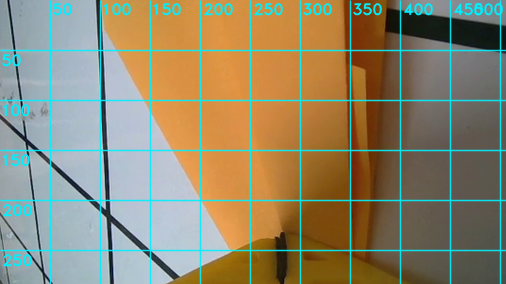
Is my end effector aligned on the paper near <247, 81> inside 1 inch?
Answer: no
